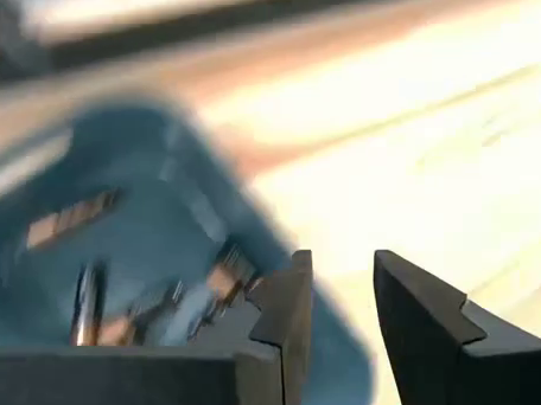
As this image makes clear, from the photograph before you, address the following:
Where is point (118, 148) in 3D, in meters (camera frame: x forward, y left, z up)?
(0.222, 0.083, 0.030)

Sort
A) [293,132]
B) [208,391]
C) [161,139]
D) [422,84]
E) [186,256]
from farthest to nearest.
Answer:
[422,84]
[293,132]
[186,256]
[161,139]
[208,391]

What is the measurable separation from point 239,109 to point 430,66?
6.35 inches

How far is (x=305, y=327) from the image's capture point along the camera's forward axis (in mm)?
83

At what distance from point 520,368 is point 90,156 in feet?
0.698

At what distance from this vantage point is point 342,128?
0.921ft

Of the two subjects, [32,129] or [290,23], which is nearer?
[32,129]

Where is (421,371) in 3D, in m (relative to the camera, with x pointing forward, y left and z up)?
(0.071, -0.029, -0.033)

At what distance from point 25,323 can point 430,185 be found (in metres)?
0.280

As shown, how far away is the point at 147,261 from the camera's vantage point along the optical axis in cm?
24.6

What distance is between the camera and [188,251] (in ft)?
0.821

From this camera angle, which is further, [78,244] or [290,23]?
[290,23]

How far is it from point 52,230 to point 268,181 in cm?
13.0

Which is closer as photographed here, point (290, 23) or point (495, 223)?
point (290, 23)

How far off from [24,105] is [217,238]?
135 millimetres

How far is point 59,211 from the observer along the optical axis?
0.227 m

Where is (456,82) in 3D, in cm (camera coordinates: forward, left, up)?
(30.4, -15.5, 10.1)

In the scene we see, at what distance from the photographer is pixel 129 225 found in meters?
0.245

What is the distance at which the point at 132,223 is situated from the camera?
245 millimetres

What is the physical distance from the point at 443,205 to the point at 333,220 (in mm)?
96

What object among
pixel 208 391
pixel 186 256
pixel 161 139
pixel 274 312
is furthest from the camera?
pixel 186 256

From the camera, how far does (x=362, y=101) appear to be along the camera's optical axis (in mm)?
285

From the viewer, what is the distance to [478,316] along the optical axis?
0.209ft
